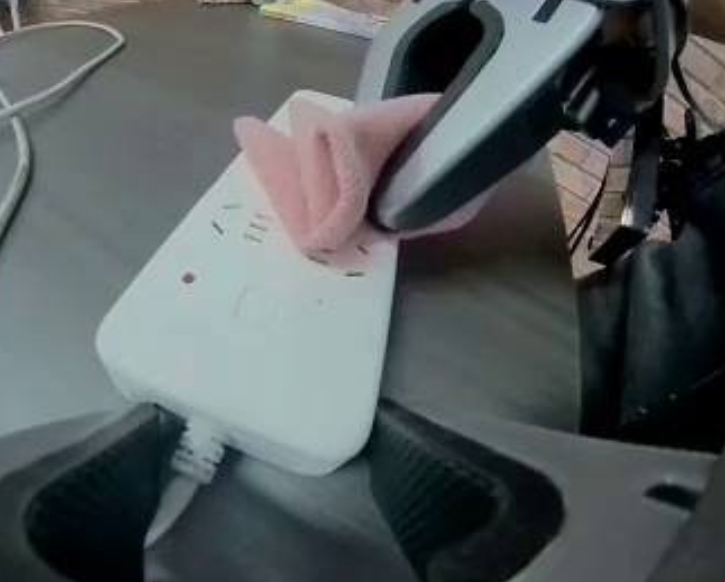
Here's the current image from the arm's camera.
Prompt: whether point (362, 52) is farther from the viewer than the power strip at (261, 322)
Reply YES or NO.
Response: YES

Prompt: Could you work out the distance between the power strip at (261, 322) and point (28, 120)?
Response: 10.5 inches

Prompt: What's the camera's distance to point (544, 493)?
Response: 2.0 inches

